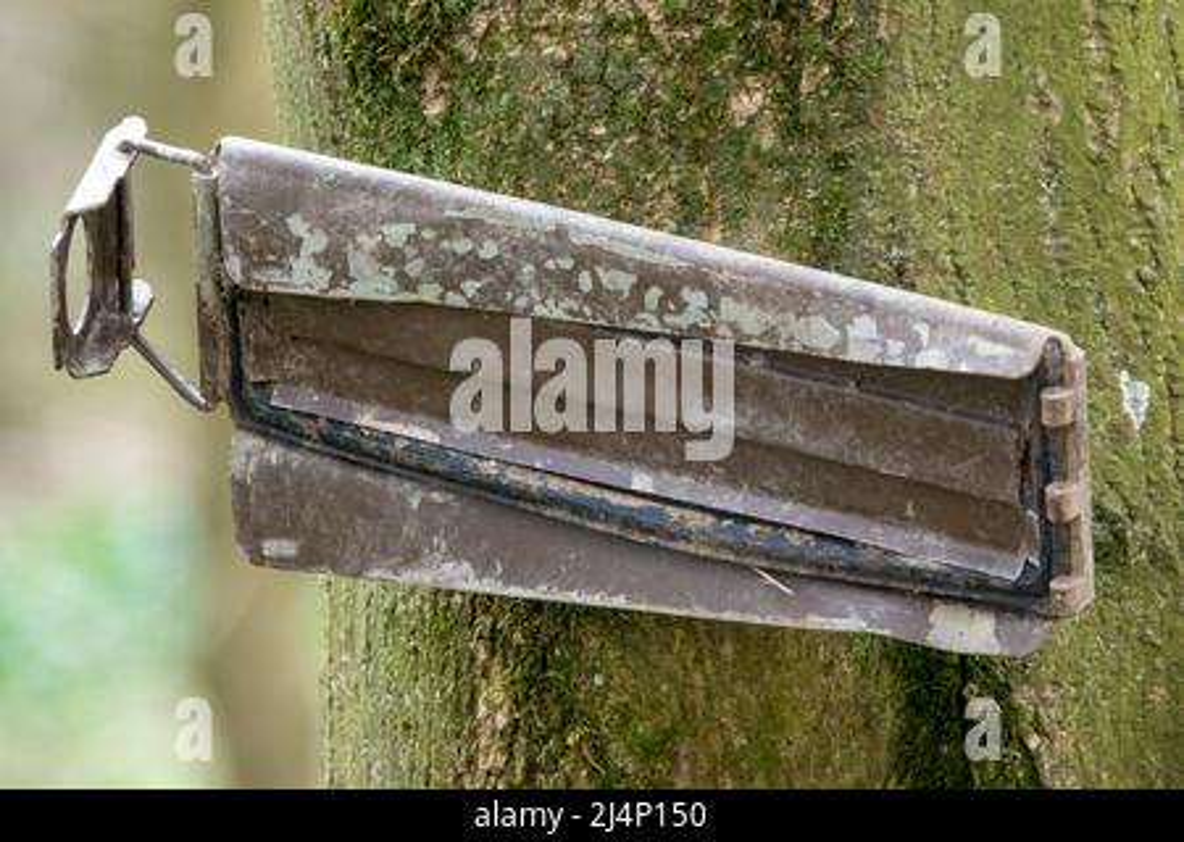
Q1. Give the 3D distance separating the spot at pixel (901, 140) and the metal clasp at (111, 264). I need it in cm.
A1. 19.8 cm.

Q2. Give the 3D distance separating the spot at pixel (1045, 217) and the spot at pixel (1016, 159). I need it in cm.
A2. 1.7 cm.

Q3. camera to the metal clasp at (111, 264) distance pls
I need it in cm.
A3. 67.4 cm.

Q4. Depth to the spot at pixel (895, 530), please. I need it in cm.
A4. 65.7 cm.

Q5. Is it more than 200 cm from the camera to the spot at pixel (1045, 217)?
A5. No.

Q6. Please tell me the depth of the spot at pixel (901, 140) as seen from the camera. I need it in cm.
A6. 70.6 cm.

